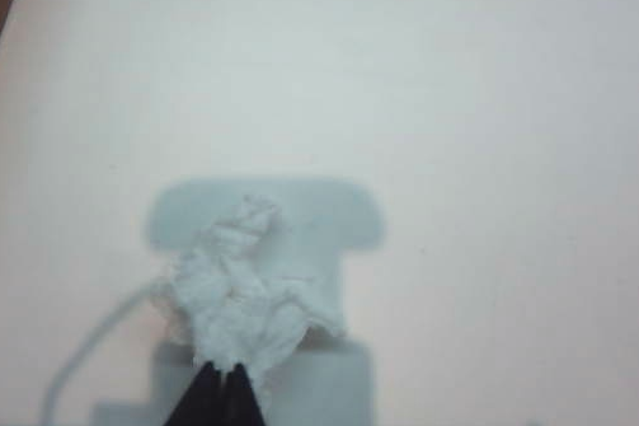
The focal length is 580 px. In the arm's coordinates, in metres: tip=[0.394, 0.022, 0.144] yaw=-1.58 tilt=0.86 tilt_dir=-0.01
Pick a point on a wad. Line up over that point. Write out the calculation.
Wad: pixel (239, 298)
Spot straight below the gripper: (251, 366)
Gap right in the picture ≈ -0.005 m
Gap up in the picture ≈ 0.021 m
Picture right, in the arm's axes = (cos(yaw), sin(yaw)) = (cos(-1.58), sin(-1.58)) = (-0.009, -1.000)
Picture up, in the arm's axes = (-sin(yaw), cos(yaw)) = (1.000, -0.009)
Move = gap right · picture right + gap up · picture up = -0.005 · (-0.009, -1.000) + 0.021 · (1.000, -0.009) = (0.021, 0.005) m
Target = tip + move = (0.394, 0.022) + (0.021, 0.005) = (0.415, 0.027) m
Length of the move = √(0.021² + 0.005²) = 0.022 m
Already lined up (within 0.02 m)? 0.022 ≥ 0.02, so no
